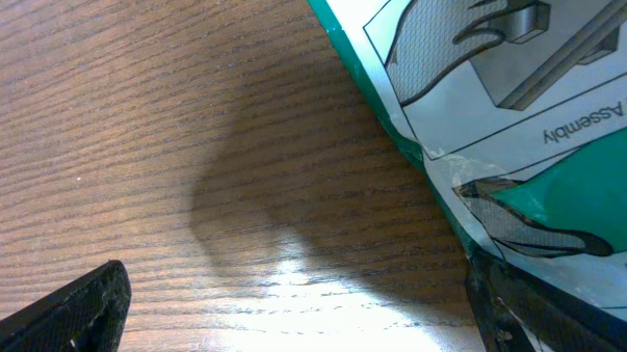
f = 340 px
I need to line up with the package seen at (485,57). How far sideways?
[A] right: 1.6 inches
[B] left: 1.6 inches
[A] right: 1.6 inches
